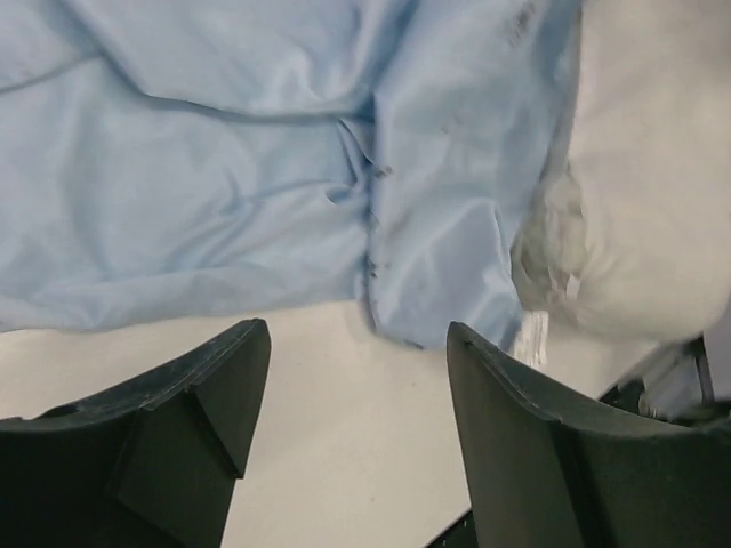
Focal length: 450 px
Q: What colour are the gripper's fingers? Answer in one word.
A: Black
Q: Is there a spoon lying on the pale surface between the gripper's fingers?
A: No, there isn't.
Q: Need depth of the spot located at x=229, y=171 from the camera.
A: That's 0.323 m.
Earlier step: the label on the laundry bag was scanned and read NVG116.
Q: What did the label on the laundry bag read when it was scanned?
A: The laundry bag's label read NVG116.
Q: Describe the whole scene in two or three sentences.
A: A light blue cloth with folds and creases is spread over a pale surface. A plump, off-white item that looks like a pillow sits on the right, partly beside the cloth. Two dark gripper fingers reach in from the bottom of the view.
